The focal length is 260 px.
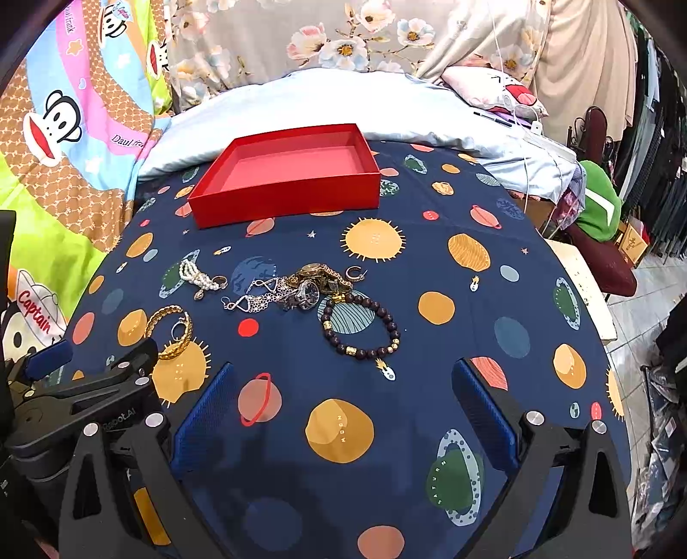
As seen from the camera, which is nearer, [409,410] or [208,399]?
[208,399]

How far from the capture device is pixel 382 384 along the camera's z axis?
0.19m

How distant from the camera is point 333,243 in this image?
28.6 centimetres

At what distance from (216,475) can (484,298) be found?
0.28 metres

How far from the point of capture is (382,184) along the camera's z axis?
36.8 cm

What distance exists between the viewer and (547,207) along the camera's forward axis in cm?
53.6

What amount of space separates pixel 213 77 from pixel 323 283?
1298mm

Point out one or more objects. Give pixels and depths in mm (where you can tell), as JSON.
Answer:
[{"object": "dark bead bracelet", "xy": [361, 329]}, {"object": "watch", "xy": [301, 290], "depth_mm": 222}]

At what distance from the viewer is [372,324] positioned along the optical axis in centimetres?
22.2

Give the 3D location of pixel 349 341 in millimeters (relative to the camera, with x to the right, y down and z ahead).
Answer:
(3, 42, 212)

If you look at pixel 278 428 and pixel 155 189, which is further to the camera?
pixel 155 189

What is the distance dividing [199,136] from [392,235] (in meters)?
0.57

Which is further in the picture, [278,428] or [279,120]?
[279,120]

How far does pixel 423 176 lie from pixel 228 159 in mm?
341

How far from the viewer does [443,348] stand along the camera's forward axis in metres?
0.20

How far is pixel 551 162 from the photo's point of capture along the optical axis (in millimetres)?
485

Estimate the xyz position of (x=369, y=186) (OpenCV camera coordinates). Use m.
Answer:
(0.029, -0.121, 0.297)

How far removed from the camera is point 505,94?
1.540 feet
